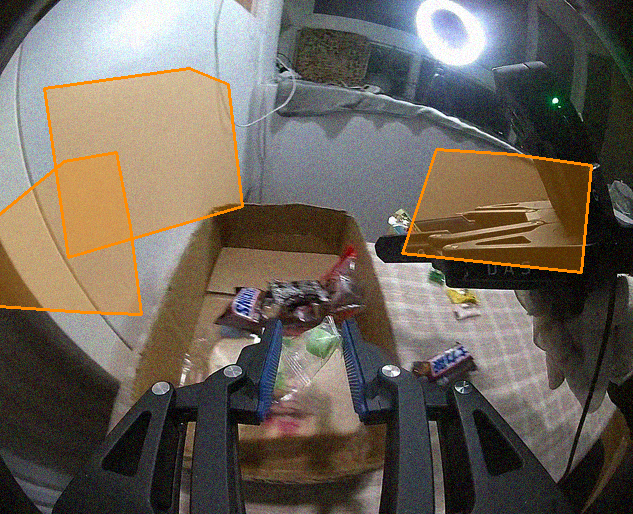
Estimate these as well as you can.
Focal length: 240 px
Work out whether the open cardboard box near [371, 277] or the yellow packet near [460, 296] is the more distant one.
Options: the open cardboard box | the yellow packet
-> the yellow packet
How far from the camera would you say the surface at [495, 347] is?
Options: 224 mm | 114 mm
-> 224 mm
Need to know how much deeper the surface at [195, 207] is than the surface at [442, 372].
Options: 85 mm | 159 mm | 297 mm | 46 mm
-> 159 mm
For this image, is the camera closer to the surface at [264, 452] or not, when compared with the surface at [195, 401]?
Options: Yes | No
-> No
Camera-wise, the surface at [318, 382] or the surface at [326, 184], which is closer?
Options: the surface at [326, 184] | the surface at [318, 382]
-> the surface at [318, 382]
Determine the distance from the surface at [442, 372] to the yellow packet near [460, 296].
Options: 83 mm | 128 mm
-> 128 mm
